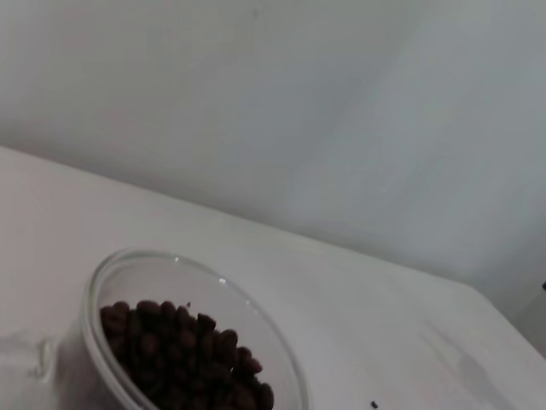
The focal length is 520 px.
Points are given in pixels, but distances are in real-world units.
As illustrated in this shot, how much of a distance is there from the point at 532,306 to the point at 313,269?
0.654 meters

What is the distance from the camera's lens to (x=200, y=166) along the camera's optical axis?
43.5cm

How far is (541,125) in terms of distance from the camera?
2.087ft

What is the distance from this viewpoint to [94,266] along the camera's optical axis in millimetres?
300

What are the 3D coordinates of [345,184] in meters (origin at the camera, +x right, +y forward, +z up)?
(0.082, 0.544, 0.024)

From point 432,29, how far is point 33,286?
38.2 centimetres

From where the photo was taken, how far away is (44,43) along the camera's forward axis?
12.54 inches

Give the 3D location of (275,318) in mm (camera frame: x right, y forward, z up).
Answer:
(6, 382, -82)

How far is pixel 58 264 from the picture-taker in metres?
0.283

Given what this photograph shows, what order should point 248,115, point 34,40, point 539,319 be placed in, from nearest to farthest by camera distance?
point 34,40
point 248,115
point 539,319

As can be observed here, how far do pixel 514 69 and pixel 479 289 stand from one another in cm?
42.9

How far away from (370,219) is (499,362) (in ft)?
0.773

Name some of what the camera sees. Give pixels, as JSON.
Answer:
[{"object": "glass", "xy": [103, 291]}]

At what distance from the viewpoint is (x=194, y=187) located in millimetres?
446

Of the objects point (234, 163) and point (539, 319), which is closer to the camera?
point (234, 163)

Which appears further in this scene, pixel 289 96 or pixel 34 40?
pixel 289 96

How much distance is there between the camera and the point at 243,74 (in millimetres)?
399

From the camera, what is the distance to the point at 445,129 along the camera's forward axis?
561mm
